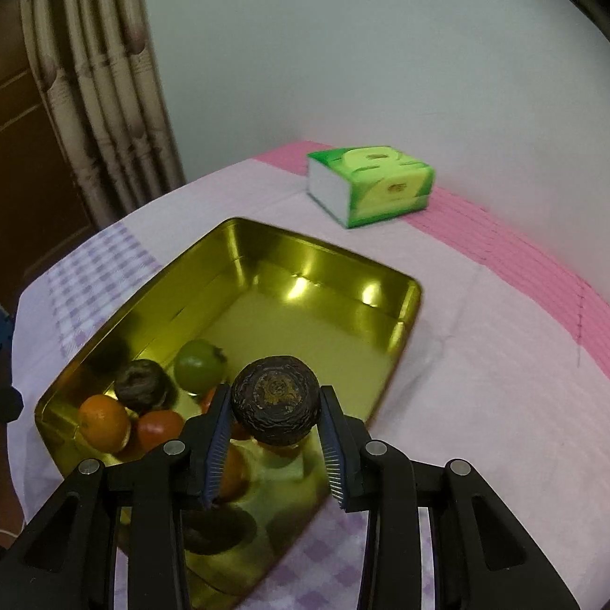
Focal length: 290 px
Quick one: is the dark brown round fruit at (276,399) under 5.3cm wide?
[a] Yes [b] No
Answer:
a
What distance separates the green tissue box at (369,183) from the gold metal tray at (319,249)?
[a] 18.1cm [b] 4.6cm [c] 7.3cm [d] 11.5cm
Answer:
d
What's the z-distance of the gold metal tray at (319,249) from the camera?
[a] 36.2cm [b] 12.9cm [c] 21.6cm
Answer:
c
